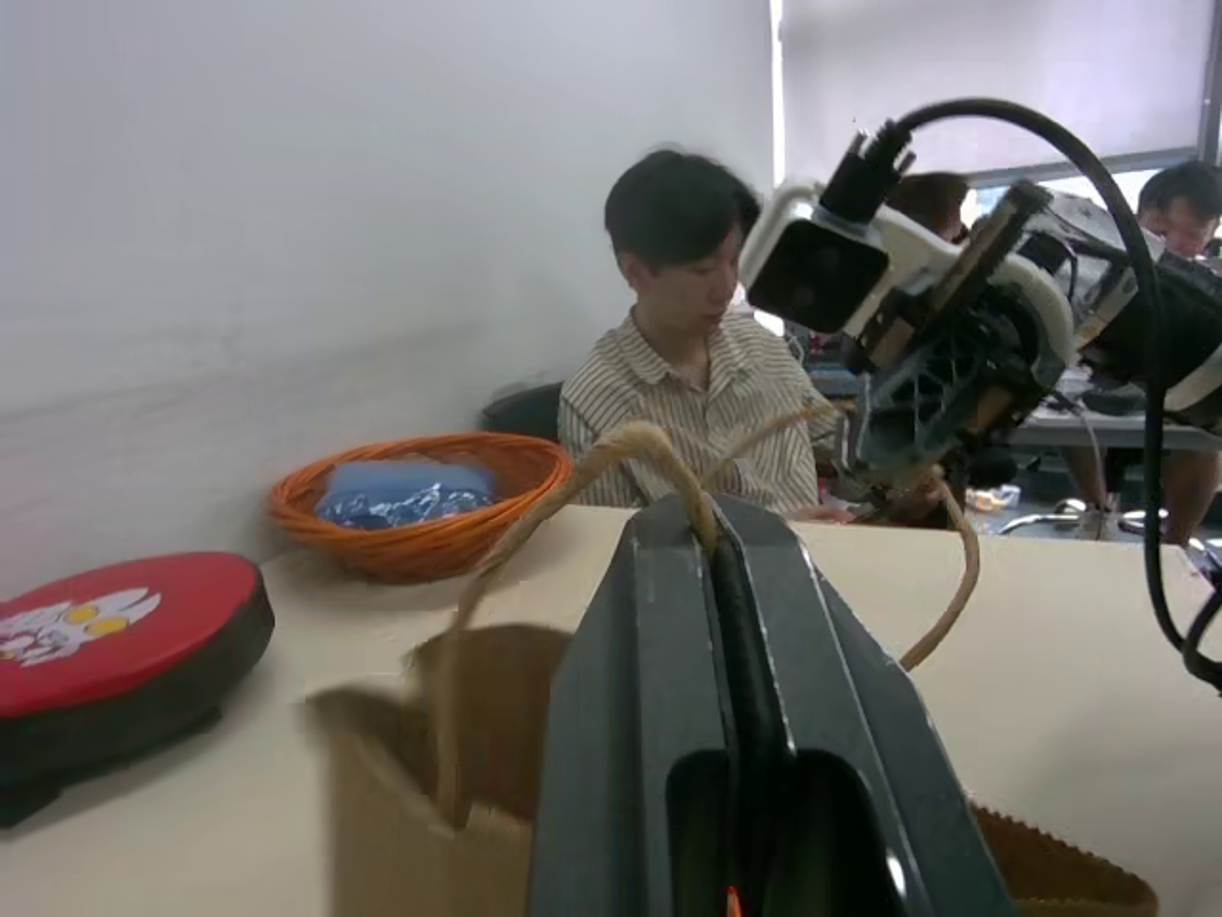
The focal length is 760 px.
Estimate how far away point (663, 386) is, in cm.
100.8
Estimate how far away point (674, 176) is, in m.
0.909
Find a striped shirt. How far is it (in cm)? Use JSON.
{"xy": [623, 409], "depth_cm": 99.1}
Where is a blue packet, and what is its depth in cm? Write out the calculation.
Location: (400, 493)
Opposite edges: (325, 494), (493, 494)
Size in the image = 493 - 325 = 168 px
Actual size ~ 16.1 cm
Depth = focal length * actual size / size in the image = 760 * 16.1 / 168 = 72.8 cm
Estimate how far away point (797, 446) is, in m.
1.068
